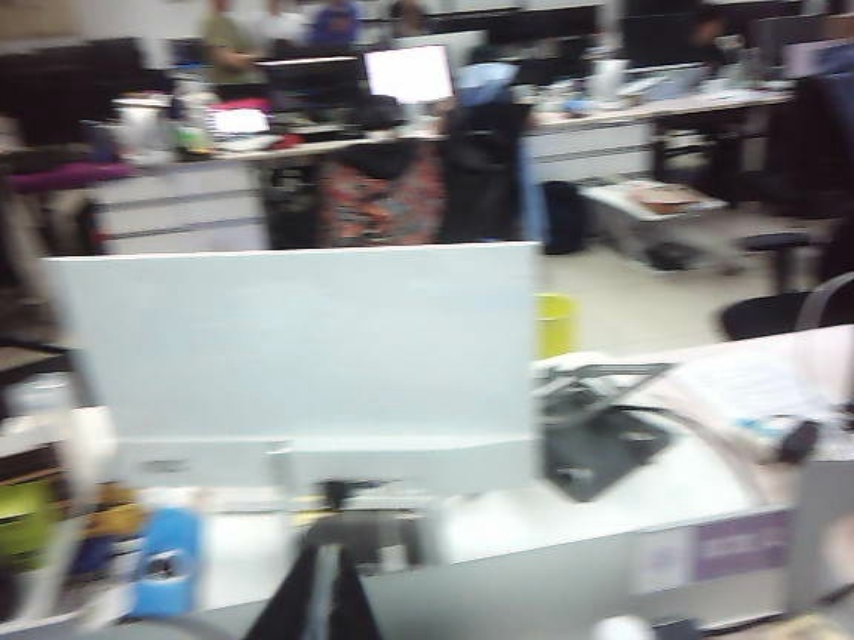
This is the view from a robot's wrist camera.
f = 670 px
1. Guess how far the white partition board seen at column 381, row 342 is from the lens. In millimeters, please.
Roughly 772 millimeters.
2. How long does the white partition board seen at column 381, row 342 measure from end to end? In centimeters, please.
Approximately 53.7 centimeters.
